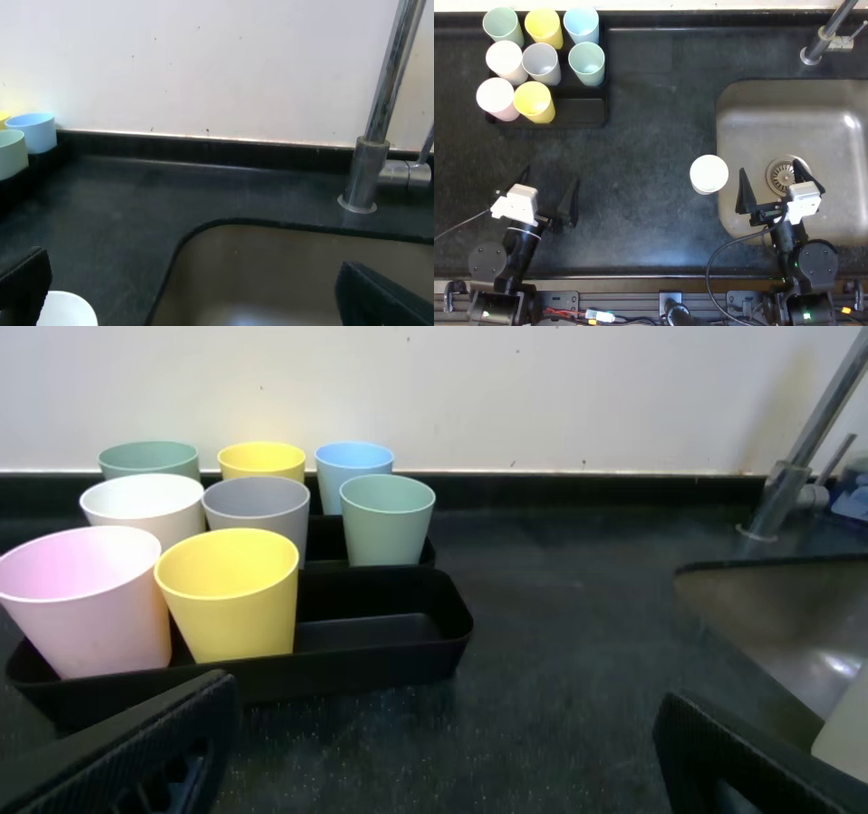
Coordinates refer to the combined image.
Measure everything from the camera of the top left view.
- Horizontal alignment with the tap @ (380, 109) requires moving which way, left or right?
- Right.
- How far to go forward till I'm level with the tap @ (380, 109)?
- 259 millimeters.
